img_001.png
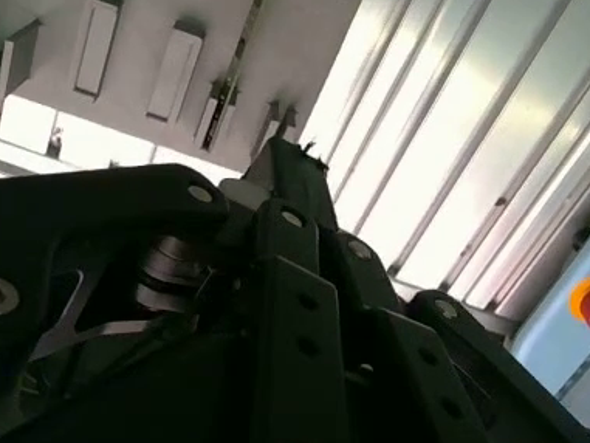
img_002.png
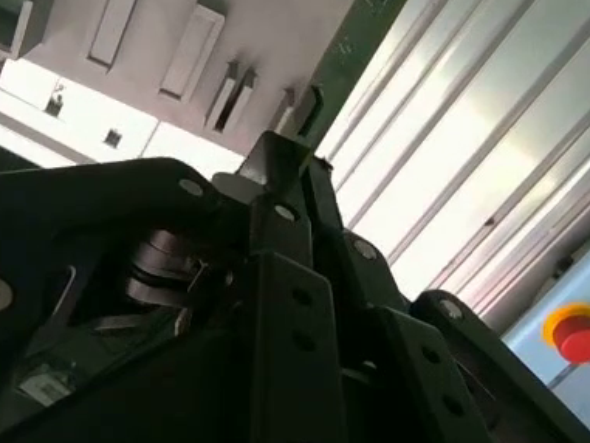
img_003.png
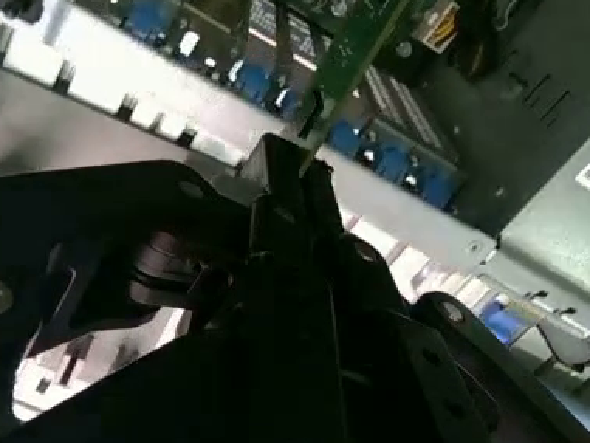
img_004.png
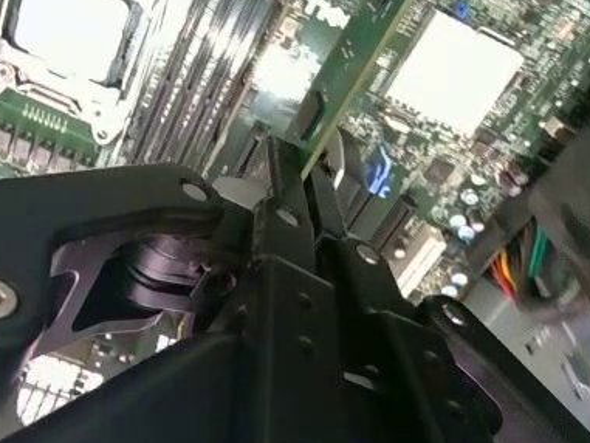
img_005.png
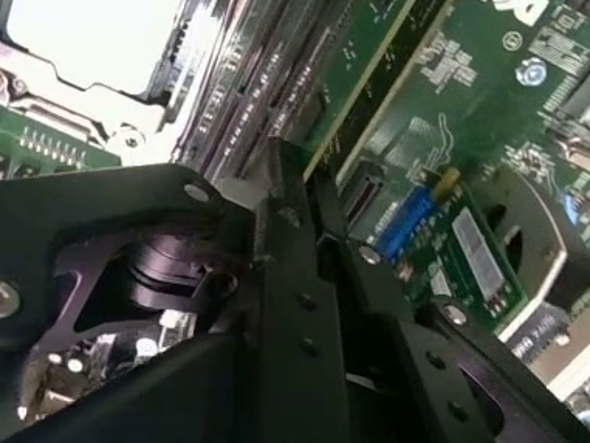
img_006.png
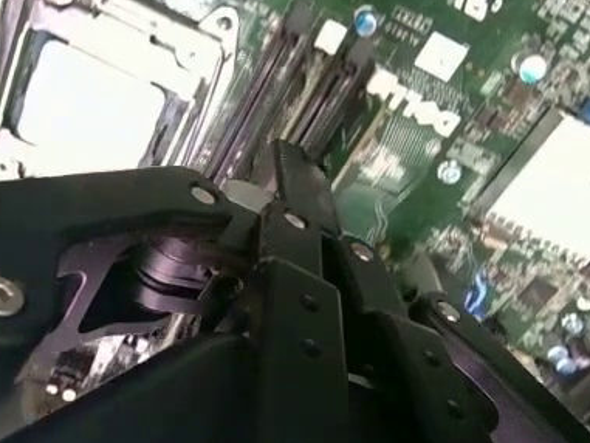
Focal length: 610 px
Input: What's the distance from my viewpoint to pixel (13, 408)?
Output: Around 6.9 cm.
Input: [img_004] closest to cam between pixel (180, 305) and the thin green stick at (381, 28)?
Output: Pixel (180, 305), I think.
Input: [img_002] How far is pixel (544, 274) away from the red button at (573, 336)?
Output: About 5.9 cm apart.
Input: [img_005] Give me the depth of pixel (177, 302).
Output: Around 11.0 cm.
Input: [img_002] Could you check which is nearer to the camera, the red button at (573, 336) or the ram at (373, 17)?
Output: The ram.
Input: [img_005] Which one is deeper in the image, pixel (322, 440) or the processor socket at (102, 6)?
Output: The processor socket at (102, 6) is further away.
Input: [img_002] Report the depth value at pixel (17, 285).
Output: Its depth is about 7.3 cm.
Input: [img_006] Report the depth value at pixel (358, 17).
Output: The camera is 18.7 cm from pixel (358, 17).
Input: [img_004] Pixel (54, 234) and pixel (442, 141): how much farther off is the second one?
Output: 21.1 cm behind.
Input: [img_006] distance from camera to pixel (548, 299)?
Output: It's 25.0 cm away.
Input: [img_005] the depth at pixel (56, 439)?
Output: Pixel (56, 439) sits about 6.1 cm away.
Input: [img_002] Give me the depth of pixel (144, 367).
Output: Around 7.5 cm.
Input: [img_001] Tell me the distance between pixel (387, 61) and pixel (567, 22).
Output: Around 9.9 cm, point to point.
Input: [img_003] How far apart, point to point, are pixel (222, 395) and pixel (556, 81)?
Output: I'd say 20.0 cm.
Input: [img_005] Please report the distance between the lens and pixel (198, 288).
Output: 11.6 cm.
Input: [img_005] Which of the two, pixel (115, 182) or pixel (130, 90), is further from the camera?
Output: Pixel (130, 90) is further away.
